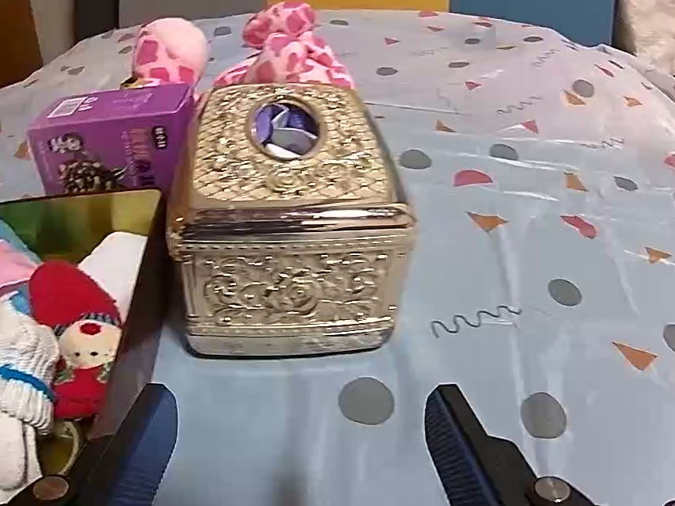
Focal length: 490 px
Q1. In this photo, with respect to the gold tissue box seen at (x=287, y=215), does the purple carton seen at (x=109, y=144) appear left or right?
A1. left

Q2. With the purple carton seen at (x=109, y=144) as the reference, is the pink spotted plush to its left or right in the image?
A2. right

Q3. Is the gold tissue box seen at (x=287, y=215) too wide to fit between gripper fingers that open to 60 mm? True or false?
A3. True

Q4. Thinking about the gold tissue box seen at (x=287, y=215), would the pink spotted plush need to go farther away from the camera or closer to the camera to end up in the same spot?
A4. closer

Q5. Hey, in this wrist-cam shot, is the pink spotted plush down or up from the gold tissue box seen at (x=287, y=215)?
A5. up

